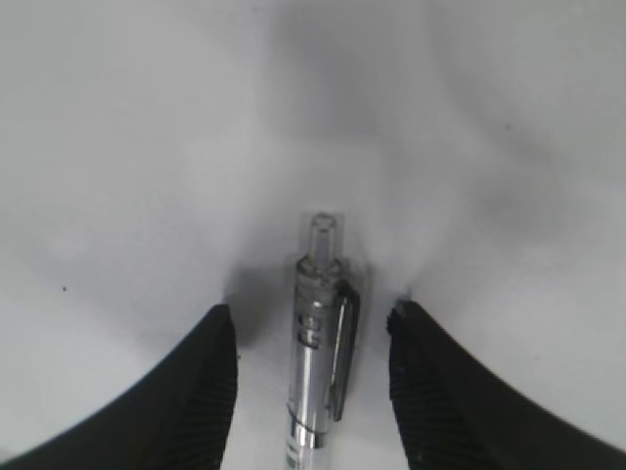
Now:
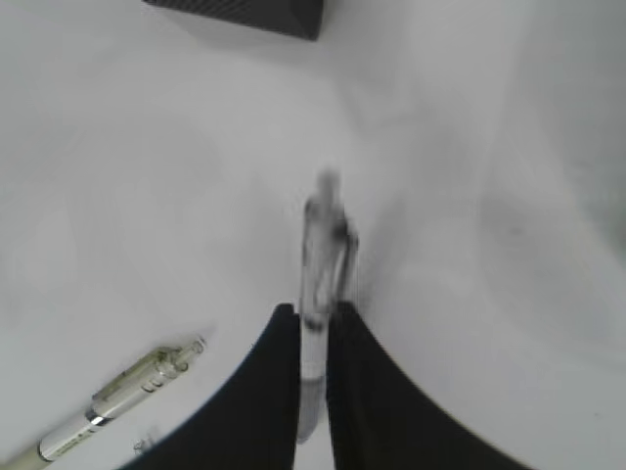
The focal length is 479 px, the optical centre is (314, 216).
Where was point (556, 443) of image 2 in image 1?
[597, 335]
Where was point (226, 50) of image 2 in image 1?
out of view
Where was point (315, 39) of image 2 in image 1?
out of view
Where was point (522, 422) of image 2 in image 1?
[540, 315]
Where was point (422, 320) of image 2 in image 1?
[343, 185]
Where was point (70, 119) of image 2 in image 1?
out of view
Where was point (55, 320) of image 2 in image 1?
out of view
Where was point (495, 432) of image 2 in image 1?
[497, 338]
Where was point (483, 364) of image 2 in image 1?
[464, 238]
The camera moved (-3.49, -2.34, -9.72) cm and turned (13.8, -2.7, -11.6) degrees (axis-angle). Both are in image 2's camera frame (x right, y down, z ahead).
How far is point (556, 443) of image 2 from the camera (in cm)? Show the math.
Same point in image 1: (597, 335)
Lens distortion: small
With the camera's turn undone = (597, 335) rotated by (-13.8, 2.7, 11.6) degrees = (616, 542)
Disparity in y = 542 - 443 = 99 px
Pixels from centre = 542 - 216 = 326 px
Depth = (focal length × move down - pixels from centre × move ahead) / disparity = (479 × (-2.34) - 326 × (-9.72)) / 99 = (-1120.86 - (-3168.72)) / 99 = 2047.86 / 99 = 20.7 cm
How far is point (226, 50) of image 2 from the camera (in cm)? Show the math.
Same point in image 1: out of view, so can't triangulate
Depth ≈ 19.3 cm
